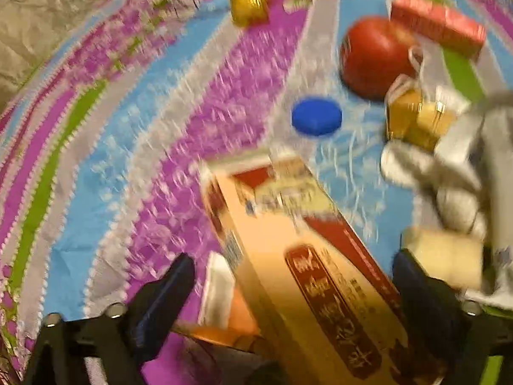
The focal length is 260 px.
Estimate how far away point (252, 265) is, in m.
0.105
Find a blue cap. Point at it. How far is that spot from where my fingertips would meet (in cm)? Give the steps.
Where the fingertips would meet: pixel (294, 254), depth ≈ 13.1 cm
Blue cap: pixel (316, 116), depth ≈ 19.4 cm
Forward = object depth − fingertip depth = 19.4 − 13.1 = 6.3 cm
Right of the fingertips ≈ 1.7 cm
Down from the fingertips ≈ -8.8 cm
Distance = √(forward² + right² + down²) = √(6.3² + 1.7² + (-8.8)²) = 11.0 cm
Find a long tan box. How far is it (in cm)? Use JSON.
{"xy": [305, 275], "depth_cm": 10.2}
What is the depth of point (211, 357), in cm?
13.2
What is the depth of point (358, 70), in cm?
20.1
